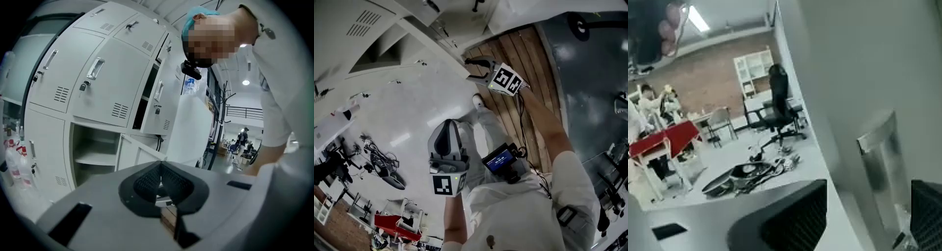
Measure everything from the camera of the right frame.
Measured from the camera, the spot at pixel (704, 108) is 4.88 m away.
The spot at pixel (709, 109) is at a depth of 4.90 m.
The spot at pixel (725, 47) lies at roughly 4.70 m from the camera.
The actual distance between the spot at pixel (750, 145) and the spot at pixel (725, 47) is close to 3.01 m.
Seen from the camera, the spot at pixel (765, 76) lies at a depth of 4.85 m.
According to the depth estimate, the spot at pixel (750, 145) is 3.20 m from the camera.
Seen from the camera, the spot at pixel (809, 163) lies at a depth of 1.87 m.
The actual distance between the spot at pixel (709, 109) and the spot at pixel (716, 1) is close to 2.63 m.
